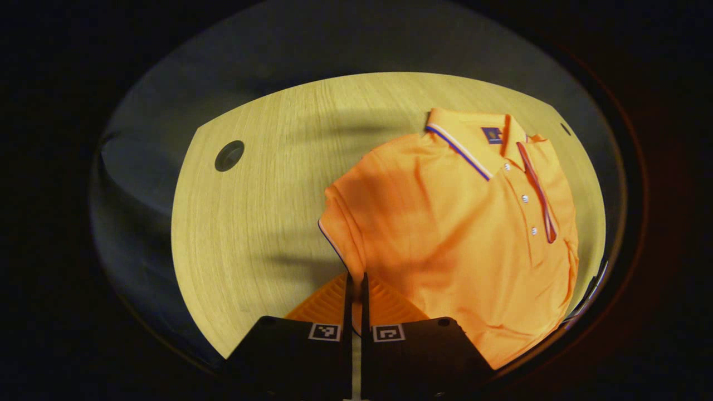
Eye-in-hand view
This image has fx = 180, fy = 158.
Estimate how far the surface at x=409, y=128 lies from the surface at x=257, y=234 in the physical scene. (Unit: cm) Roughly is fine. Write numbers in words. -> twenty-three centimetres
Does the gap between the lens and the surface at x=301, y=250 exceed 12 centimetres? -> yes
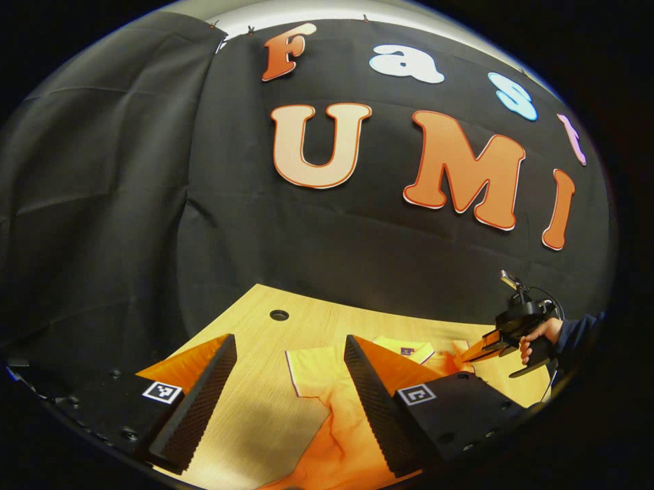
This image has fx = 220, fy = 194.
Estimate how far the surface at x=263, y=162 lies from the surface at x=332, y=173 in the physical scene. (Unit: cm) Roughly is fine. Write numbers in words. -> twenty-two centimetres
Does the gap between the lens and the surface at x=352, y=148 exceed 90 centimetres? -> no
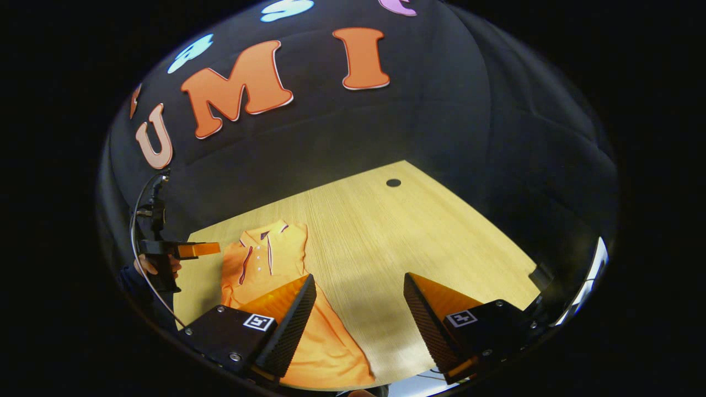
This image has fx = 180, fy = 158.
Estimate how far the surface at x=414, y=169 lies from the surface at x=311, y=119 in the physical scene. (Unit: cm) Roughly is fine. Write numbers in words. -> forty-one centimetres
Does the gap between the lens and the surface at x=282, y=246 exceed 20 centimetres? -> yes
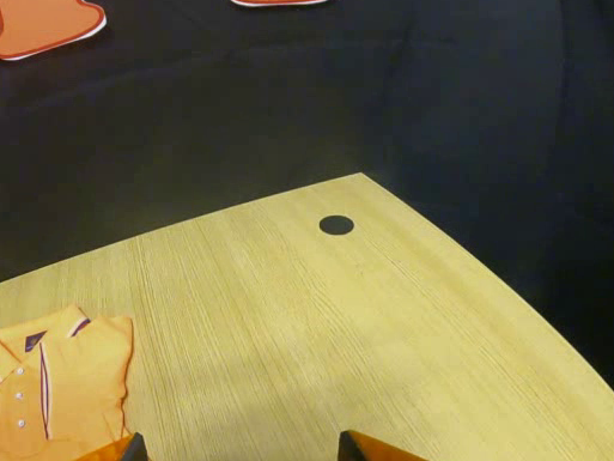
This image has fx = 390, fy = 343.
Estimate how far the surface at x=68, y=256 lies from the surface at x=44, y=135 in the physical scene. (Unit: cm) Roughly is fine. Write numbers in words. -> twenty-four centimetres
Does the gap between the lens and the surface at x=433, y=207 exceed 200 centimetres? -> no
